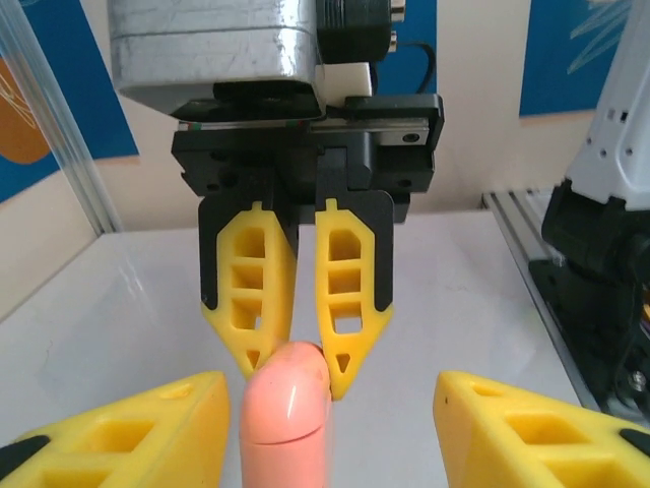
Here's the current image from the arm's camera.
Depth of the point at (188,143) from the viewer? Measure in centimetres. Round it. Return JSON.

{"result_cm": 14}

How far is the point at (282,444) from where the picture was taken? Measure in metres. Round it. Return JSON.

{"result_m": 0.09}

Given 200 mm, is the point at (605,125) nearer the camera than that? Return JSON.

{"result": false}

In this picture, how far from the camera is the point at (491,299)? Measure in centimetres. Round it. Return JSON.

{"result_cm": 46}

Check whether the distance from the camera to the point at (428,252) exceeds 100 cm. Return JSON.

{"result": false}

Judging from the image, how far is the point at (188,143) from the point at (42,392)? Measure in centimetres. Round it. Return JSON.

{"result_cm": 45}

